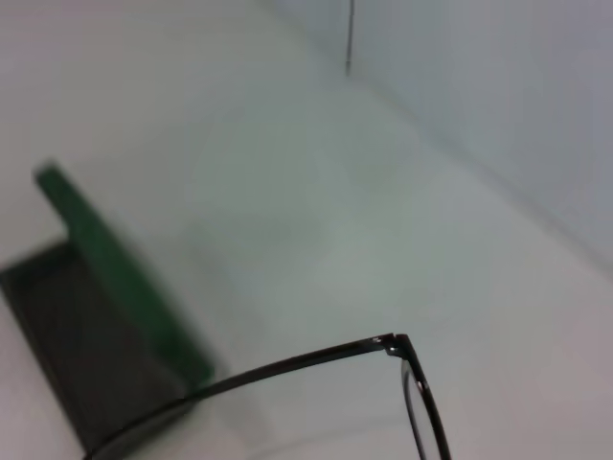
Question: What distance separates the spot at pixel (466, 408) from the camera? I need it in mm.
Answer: Somewhere near 375 mm.

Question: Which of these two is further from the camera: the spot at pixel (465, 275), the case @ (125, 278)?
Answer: The spot at pixel (465, 275) sits farther back.

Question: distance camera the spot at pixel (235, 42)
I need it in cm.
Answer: Roughly 66 cm.

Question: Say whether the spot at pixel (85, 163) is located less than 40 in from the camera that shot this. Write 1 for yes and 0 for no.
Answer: 1

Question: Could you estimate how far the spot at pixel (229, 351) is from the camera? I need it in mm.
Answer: Its depth is about 396 mm.

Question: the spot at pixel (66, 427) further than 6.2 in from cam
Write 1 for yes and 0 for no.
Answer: 1

